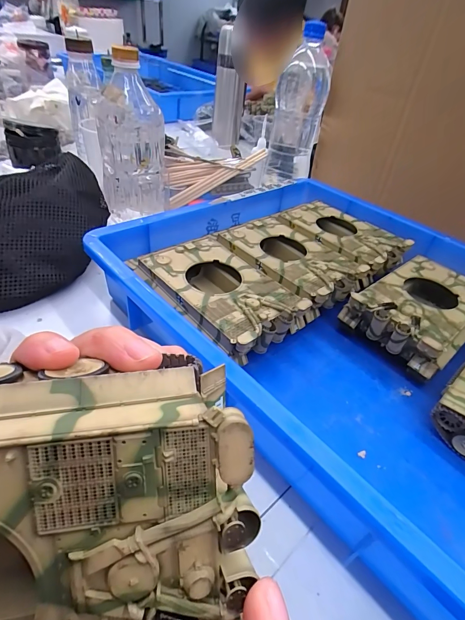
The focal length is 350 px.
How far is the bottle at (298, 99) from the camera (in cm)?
54.8
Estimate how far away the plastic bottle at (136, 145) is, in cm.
45.9
